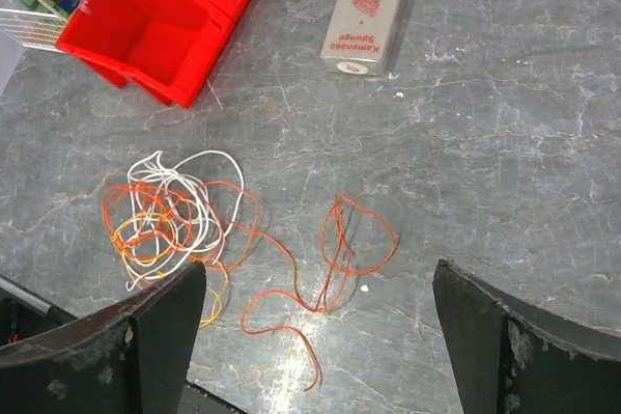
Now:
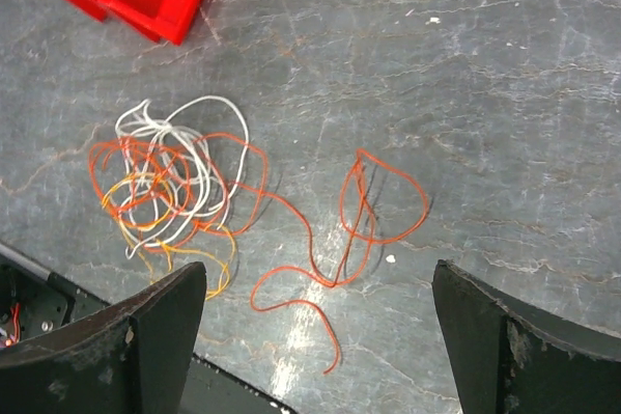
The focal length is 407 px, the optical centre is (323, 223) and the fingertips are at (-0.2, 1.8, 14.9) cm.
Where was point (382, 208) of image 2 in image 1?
[357, 245]
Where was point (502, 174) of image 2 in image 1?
[456, 216]
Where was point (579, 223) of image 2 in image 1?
[518, 256]
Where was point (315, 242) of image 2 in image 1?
[299, 274]
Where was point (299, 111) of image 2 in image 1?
[287, 164]
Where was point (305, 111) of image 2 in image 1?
[293, 164]
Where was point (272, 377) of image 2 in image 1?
[256, 398]
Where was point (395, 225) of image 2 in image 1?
[368, 259]
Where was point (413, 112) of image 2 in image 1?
[382, 166]
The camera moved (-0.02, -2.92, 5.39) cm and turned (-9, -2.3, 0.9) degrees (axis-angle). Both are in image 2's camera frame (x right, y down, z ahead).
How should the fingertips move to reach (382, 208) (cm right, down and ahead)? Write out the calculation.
Match in image 1: (357, 245)
Lens distortion: small
Corrected for the turn = (357, 245) rotated by (9, 2.3, -0.9) degrees = (374, 180)
Disparity in y = 180 - 208 = -28 px
Pixels from centre = 180 - 223 = -43 px
Depth = (focal length * move down - pixels from centre * move ahead) / disparity = (407 * (-2.92) - (-43) * 5.39) / (-28) = (-1188.44 - (-231.77)) / (-28) = -956.67 / (-28) = 34.2 cm
Right of the camera = (x - centre x) * depth / focal length = (382 - 323) * 34.2 / 407 = 5.0 cm
Down from the camera = (y - centre y) * depth / focal length = (208 - 223) * 34.2 / 407 = -1.3 cm
From the fingertips = (right, down, depth) - fingertips = (5.0, -1.3, 34.2) - (-0.2, 1.8, 14.9) = (5.2, -3.1, 19.3) cm
Would the fingertips close on that exact spot? no
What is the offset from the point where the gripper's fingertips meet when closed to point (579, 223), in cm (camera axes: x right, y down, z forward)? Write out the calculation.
Match in image 1: (518, 256)
Lens distortion: small
Corrected for the turn = (518, 256) rotated by (9, 2.3, -0.9) degrees = (539, 189)
Disparity in x = 539 - 579 = -40 px
Pixels from centre = 539 - 323 = 216 px
Depth = (focal length * move right - pixels from centre * move ahead) / disparity = (407 * (-0.02) - 216 * 5.39) / (-40) = (-8.14 - 1164.24) / (-40) = -1172.38 / (-40) = 29.3 cm
Right of the camera: about 18.7 cm
Down from the camera: about 0.0 cm
From the fingertips = (right, down, depth) - fingertips = (18.7, 0.0, 29.3) - (-0.2, 1.8, 14.9) = (18.9, -1.8, 14.4) cm
Would the fingertips close on that exact spot? no
